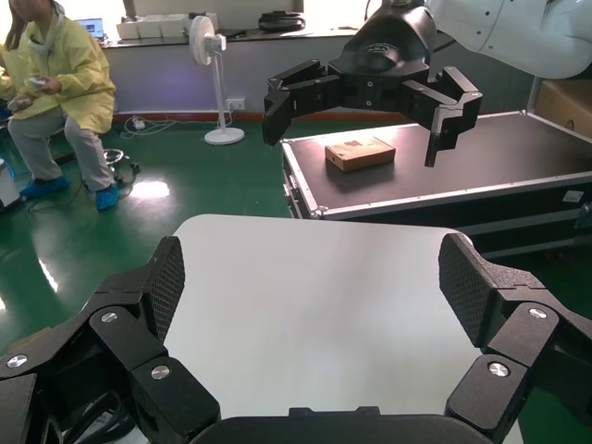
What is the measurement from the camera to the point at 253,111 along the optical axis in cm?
383.6

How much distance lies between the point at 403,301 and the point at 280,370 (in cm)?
23.4

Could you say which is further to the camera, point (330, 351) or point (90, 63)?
point (90, 63)

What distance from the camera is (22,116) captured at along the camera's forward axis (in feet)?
7.910

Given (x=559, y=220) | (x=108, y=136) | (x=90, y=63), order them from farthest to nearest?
(x=108, y=136) → (x=90, y=63) → (x=559, y=220)

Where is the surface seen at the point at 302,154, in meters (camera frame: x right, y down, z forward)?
(0.029, -0.296, 1.790)

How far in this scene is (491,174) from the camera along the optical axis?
1608 mm

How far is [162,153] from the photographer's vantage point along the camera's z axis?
3269mm

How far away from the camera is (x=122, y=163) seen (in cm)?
305.2

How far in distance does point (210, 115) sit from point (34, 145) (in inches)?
67.01

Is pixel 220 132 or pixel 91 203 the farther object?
pixel 220 132

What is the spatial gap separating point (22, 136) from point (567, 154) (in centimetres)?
300.8

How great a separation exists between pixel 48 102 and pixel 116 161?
24.06 inches

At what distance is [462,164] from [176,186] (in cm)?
187.4

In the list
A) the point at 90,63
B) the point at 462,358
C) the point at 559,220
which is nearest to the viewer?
the point at 462,358

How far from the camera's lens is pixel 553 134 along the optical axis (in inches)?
79.11

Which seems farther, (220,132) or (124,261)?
(220,132)

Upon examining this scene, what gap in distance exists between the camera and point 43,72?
2361 millimetres

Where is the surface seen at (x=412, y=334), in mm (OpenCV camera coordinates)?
(169, 165, 591)

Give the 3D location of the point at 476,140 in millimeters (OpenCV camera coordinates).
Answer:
(854, -387, 1928)

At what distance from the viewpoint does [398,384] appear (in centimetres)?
52.2

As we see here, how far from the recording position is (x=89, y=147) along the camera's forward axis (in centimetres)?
231.7

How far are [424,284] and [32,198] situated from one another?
8.957 feet
